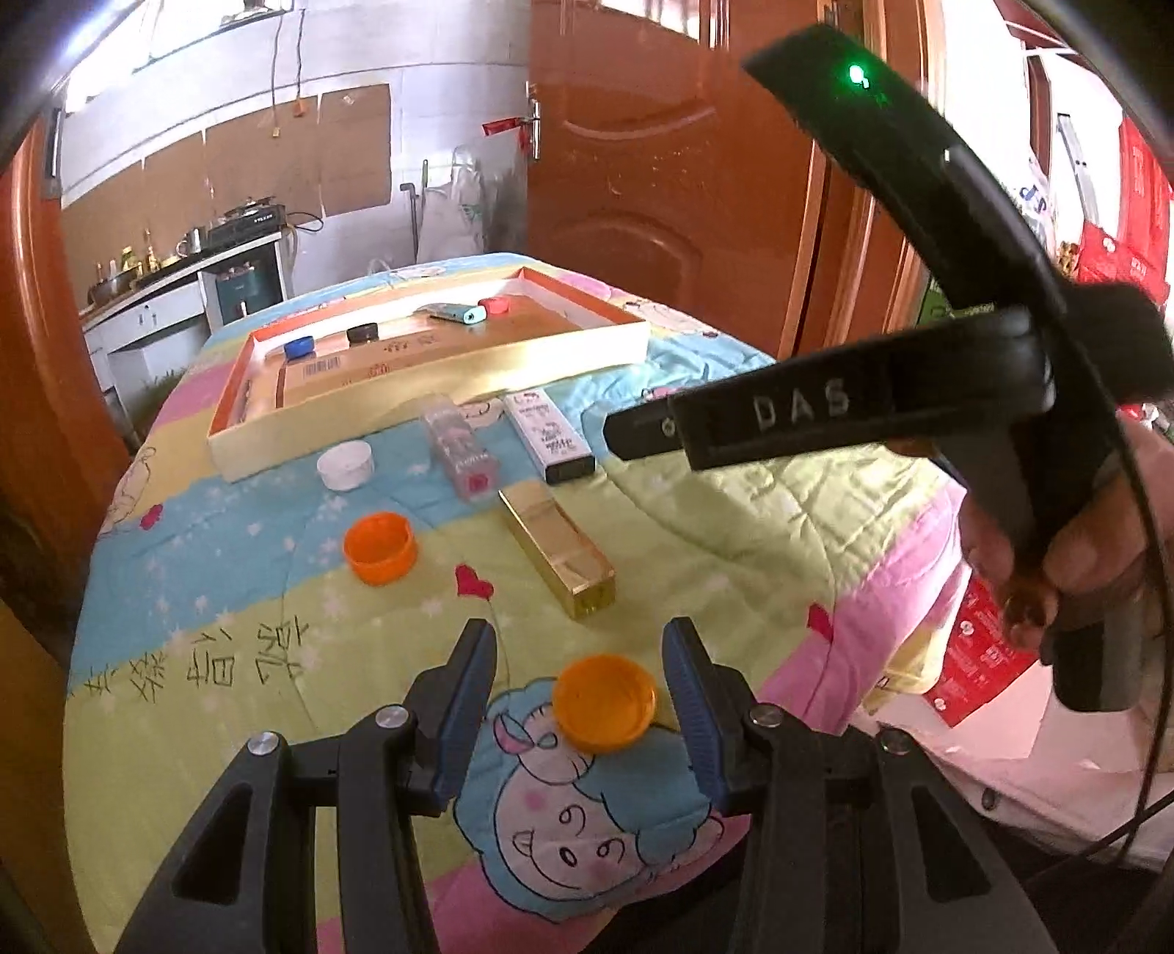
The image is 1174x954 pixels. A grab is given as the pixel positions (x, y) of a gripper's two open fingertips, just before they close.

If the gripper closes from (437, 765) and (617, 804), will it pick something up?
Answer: No

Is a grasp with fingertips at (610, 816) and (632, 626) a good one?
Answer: Yes

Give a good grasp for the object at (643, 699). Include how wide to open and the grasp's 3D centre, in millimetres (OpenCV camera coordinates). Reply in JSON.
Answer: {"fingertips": [[518, 693], [685, 724]], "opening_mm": 53, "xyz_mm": [6, 61, 130]}

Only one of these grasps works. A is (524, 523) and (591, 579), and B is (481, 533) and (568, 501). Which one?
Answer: B

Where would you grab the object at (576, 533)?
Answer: [[506, 571], [596, 532]]

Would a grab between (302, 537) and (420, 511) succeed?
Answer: No

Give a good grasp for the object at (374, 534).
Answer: [[327, 575], [438, 528]]

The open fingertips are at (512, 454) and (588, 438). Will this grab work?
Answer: Yes

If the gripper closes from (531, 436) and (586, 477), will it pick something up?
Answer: No

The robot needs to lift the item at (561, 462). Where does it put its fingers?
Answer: [[500, 443], [583, 426]]

